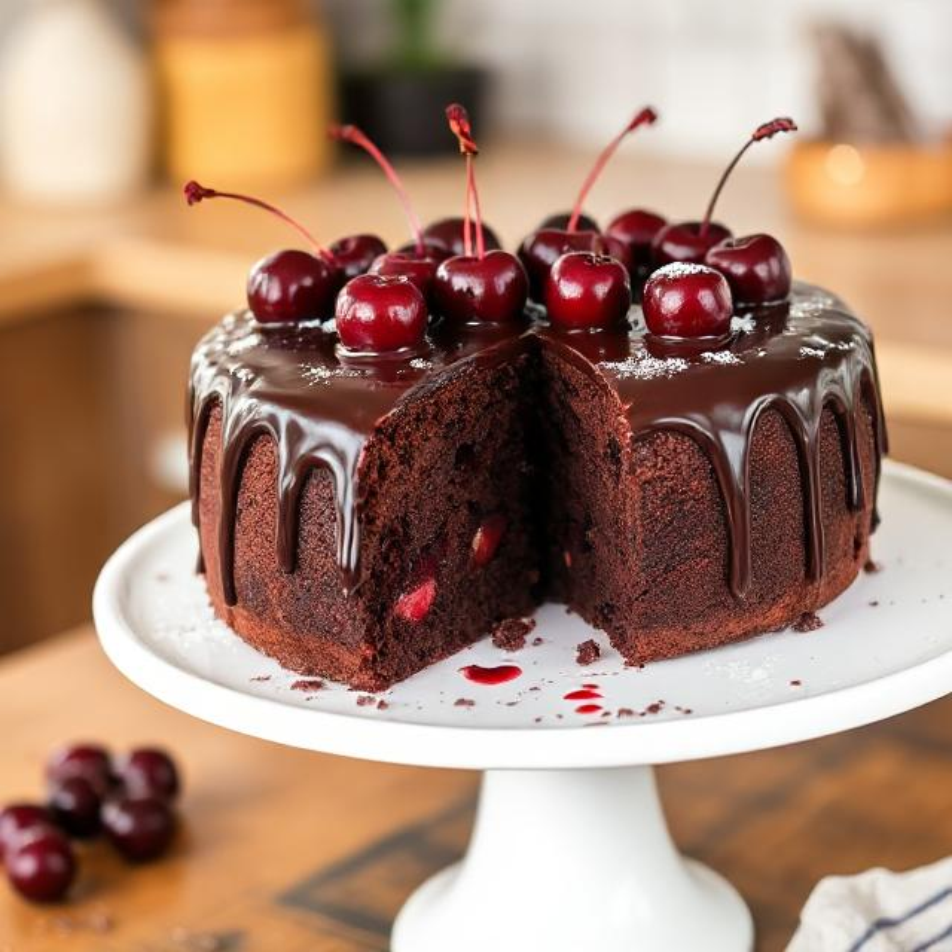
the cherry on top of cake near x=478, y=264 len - 0.060 m
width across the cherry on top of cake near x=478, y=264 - 0.020 m
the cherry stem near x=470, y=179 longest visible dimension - 0.041 m
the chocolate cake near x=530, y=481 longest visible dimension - 0.183 m
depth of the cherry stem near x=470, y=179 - 0.723 m
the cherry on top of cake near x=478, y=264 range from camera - 0.737 m
